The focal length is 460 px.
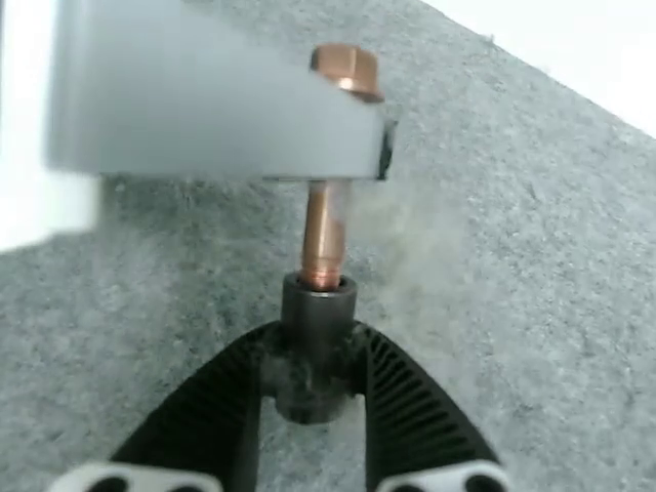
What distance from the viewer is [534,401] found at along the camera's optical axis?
23.0 cm

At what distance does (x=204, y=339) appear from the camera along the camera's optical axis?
0.22 meters

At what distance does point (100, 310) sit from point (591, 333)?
0.854ft

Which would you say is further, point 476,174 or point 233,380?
point 476,174

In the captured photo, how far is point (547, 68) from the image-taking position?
1.475 ft

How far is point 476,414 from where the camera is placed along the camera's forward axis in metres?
0.22

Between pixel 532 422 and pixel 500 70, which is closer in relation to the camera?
pixel 532 422

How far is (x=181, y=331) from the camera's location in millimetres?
219

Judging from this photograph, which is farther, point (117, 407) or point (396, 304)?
point (396, 304)

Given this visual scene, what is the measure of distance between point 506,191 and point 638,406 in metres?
0.16

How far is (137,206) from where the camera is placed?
0.852 ft

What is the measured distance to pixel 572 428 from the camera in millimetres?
224

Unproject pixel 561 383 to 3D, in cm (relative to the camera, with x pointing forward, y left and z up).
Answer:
(23.9, -11.4, -7.1)

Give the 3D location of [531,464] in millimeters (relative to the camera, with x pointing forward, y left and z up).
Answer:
(209, -86, -99)

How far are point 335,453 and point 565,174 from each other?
0.911 ft

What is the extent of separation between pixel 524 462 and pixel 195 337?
16.1cm

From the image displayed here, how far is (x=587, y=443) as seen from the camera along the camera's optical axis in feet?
0.73

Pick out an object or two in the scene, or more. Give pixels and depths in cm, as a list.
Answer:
- black cylindrical sleeve [317, 308]: 11.0 cm
